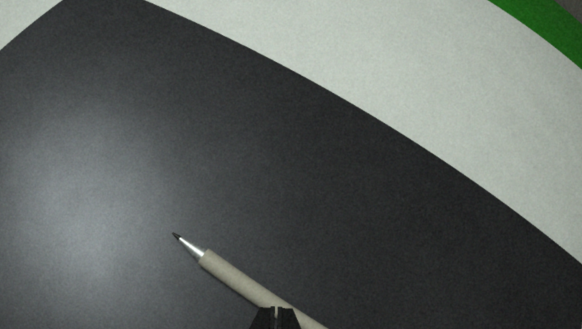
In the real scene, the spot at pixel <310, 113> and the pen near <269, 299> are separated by 4.6 inches, point to point.
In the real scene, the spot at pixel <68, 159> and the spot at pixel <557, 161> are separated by 15.8 inches, point to point.
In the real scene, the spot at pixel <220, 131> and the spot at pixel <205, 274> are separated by 3.2 inches, point to point.
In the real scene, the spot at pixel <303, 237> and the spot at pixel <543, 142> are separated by 10.7 inches, point to point.
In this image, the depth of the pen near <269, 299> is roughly 5.8 inches.
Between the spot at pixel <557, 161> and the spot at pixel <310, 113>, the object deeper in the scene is the spot at pixel <557, 161>.
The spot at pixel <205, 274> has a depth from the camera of 6.1 inches.
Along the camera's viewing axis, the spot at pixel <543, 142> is 11.0 inches out.
